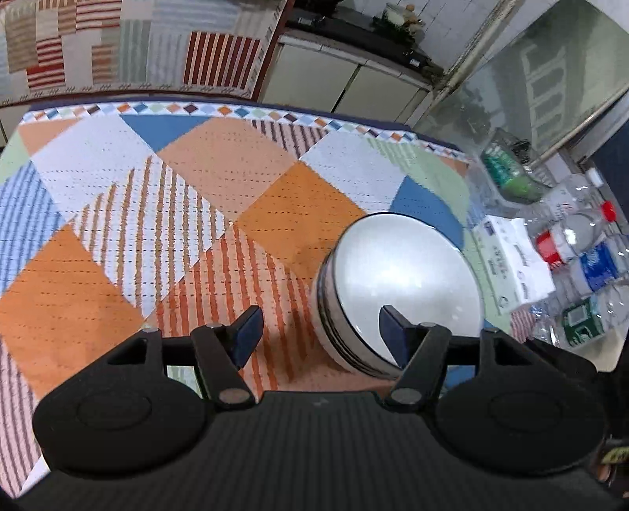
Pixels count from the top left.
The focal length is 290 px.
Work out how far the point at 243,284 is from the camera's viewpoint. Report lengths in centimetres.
24.0 cm
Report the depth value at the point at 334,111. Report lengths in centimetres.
120.4 cm
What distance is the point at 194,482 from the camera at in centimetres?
3.4 cm
